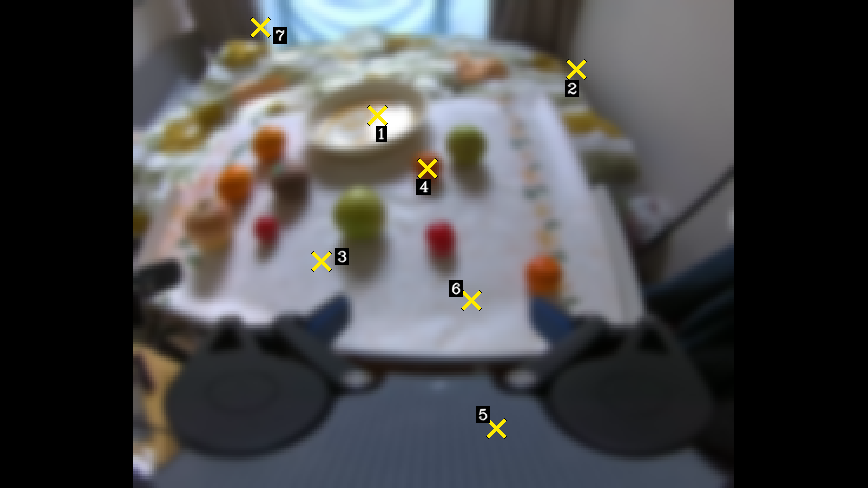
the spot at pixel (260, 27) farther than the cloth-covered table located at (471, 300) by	0.75 metres.
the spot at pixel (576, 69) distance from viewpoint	1.08 metres.
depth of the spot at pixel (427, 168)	0.33 metres.
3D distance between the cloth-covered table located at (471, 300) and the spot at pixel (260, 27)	1.76 metres.
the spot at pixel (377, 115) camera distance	0.42 metres.
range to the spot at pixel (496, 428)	0.04 metres.
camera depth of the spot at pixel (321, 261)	0.28 metres.
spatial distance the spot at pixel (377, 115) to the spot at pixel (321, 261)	0.26 metres.
